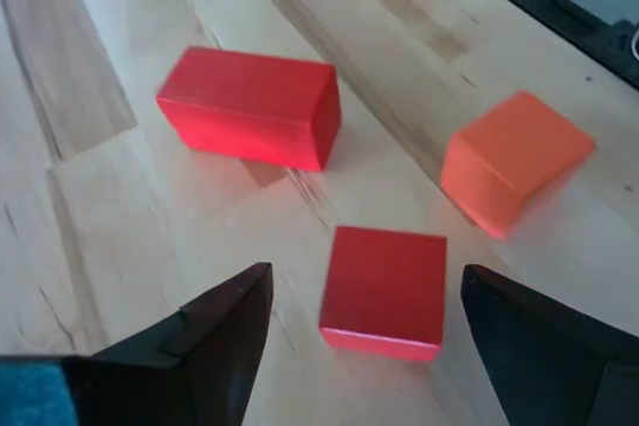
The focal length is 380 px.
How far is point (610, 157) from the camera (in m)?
0.141
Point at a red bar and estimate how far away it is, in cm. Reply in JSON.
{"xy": [251, 107], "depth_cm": 13.1}
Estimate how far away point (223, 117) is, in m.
0.135
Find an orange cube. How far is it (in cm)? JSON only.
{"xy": [515, 160], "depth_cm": 11.0}
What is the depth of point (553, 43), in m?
0.171
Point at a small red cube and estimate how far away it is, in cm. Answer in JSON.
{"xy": [383, 291], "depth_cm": 9.7}
